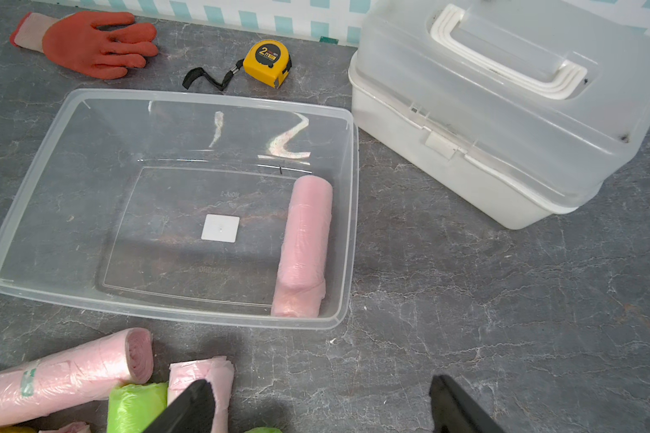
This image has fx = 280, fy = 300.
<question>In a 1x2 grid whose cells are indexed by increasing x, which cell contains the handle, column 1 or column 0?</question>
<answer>column 1</answer>
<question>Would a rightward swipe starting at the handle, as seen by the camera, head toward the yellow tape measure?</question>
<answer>no</answer>
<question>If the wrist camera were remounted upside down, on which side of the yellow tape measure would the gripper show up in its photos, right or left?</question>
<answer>left</answer>
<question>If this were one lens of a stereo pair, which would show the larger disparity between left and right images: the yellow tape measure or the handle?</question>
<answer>the handle</answer>
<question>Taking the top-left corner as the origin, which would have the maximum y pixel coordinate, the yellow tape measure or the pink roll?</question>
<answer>the pink roll</answer>
